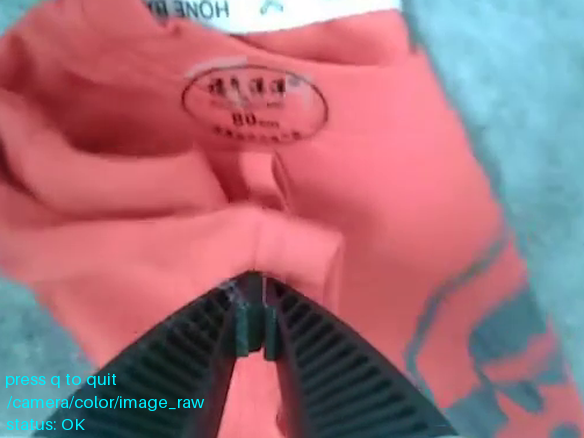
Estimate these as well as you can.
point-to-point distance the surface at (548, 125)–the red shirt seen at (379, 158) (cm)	4.9
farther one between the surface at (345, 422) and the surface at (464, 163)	surface at (464, 163)
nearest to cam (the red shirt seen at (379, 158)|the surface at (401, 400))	surface at (401, 400)
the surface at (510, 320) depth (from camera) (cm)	15.3
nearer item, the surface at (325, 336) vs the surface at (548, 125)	surface at (325, 336)
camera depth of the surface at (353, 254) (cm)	14.2
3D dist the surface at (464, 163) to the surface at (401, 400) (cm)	6.8
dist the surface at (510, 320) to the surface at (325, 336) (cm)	7.1
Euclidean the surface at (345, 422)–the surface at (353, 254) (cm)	6.1
